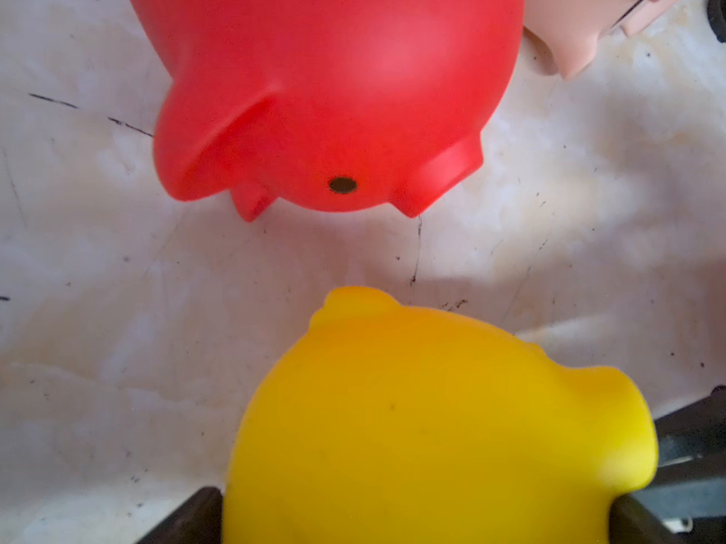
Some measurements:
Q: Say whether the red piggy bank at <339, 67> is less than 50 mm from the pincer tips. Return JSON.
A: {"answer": false}
